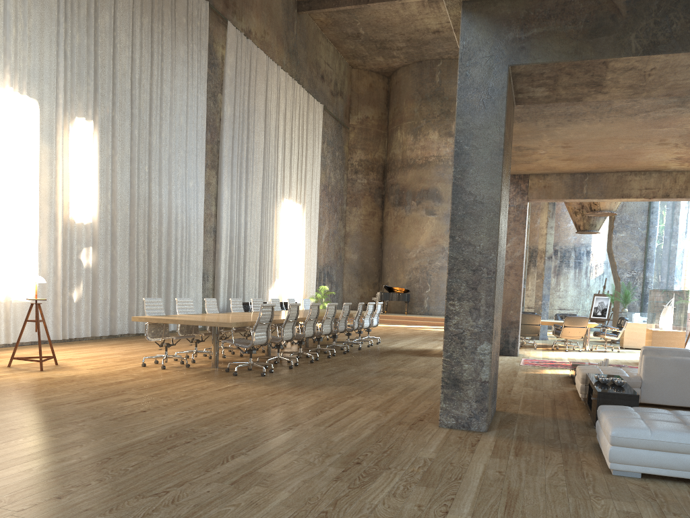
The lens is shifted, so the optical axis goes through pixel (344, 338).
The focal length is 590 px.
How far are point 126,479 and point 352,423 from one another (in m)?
2.34

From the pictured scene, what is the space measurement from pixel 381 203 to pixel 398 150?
268 cm

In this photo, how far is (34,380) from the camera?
7267 mm

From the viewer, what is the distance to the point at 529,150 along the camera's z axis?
34.3 feet

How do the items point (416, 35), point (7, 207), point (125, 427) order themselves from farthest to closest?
point (416, 35) > point (7, 207) > point (125, 427)

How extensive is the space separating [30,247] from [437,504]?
32.5 feet

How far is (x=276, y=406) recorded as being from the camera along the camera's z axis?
625cm

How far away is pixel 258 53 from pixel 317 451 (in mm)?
17110

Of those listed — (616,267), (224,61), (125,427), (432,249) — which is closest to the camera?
(125,427)

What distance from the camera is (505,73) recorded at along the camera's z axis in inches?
205

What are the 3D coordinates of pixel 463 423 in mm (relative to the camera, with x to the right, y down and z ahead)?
(1099, 787, 5504)

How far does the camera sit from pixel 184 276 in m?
15.4

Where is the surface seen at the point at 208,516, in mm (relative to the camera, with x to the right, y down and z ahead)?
(-733, 951, 3181)

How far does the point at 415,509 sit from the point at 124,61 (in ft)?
41.8

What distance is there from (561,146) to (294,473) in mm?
8448

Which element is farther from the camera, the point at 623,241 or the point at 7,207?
the point at 623,241

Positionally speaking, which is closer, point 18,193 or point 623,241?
point 18,193

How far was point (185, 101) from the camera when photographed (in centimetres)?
1489

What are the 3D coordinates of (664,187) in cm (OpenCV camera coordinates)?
(628, -299, 1165)

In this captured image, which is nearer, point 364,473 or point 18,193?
point 364,473

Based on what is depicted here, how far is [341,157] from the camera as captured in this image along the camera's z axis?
26.9 m

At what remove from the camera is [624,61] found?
498 centimetres

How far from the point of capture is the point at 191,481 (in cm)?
373
